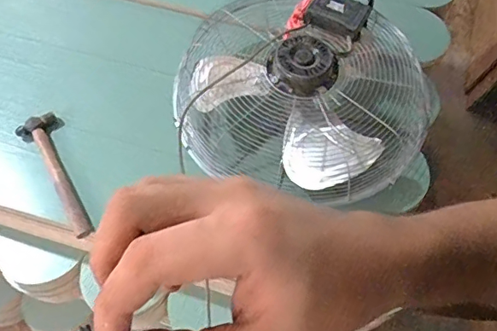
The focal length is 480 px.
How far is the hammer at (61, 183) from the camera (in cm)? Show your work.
Opposite edges: (28, 118), (94, 231)
True size parallel to the image plane ≈ 24.8 cm
Size in pixels = √((94 − 28)² + (231 − 118)²) = 131 px
Distance from the camera = focal length × true size / size in pixels = 480 × 24.8 / 131 = 90.9 cm
